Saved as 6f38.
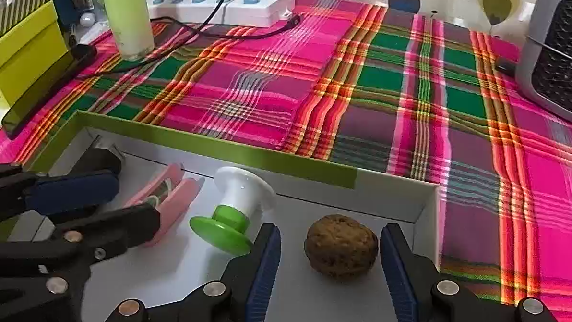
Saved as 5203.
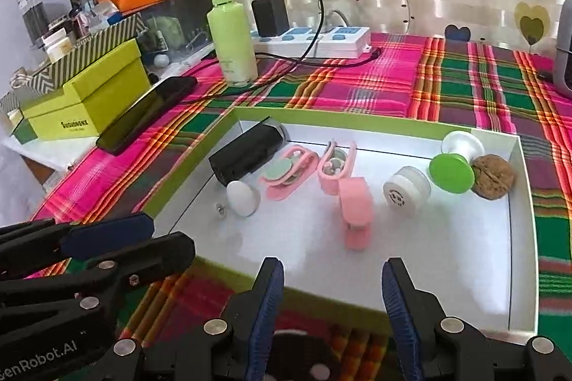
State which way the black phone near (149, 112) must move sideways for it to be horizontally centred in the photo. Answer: right
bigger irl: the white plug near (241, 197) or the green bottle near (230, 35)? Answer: the green bottle
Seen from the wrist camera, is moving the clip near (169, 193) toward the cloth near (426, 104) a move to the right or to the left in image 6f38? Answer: right
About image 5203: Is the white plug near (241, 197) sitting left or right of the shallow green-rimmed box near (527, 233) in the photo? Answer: left
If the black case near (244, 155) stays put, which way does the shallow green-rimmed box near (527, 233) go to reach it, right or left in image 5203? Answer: left
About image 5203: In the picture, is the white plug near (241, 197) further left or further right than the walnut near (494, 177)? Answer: left
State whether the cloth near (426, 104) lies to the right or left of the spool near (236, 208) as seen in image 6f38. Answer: right
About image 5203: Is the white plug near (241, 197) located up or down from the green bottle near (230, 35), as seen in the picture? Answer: down
